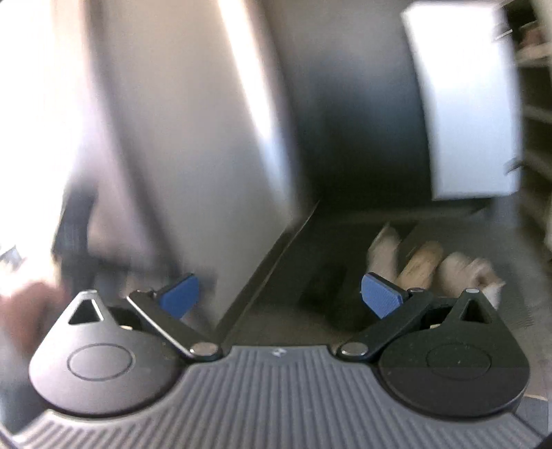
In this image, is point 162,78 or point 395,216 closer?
point 162,78

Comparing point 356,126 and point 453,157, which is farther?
point 356,126

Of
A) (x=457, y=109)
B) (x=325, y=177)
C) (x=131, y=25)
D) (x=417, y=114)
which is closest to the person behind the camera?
(x=131, y=25)

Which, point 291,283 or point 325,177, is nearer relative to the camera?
point 291,283

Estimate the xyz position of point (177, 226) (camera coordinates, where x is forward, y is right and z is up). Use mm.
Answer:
(661, -279, -24)

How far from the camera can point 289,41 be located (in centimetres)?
103.7

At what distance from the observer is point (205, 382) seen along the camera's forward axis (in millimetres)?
46

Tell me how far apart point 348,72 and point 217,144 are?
690 mm

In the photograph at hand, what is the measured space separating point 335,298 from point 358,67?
3.215 ft

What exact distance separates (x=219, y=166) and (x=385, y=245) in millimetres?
636

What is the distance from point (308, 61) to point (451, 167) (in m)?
0.796

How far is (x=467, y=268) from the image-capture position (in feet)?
2.013

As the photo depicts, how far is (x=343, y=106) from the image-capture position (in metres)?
1.098

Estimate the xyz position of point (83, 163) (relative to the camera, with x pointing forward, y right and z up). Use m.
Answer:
(0.510, -0.507, 0.138)

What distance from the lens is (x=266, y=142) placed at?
1107 mm

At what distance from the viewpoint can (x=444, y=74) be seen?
27.12 inches

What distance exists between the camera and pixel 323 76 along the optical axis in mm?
1066

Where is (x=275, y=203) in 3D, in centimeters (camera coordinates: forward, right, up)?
(119.6, -2.3, 6.5)

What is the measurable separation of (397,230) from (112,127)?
1.135 meters

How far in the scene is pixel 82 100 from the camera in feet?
1.390

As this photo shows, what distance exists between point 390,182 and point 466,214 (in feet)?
1.397

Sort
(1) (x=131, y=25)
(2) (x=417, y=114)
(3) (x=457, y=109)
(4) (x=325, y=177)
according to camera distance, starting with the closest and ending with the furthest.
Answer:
1. (1) (x=131, y=25)
2. (3) (x=457, y=109)
3. (2) (x=417, y=114)
4. (4) (x=325, y=177)

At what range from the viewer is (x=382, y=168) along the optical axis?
3.779 ft
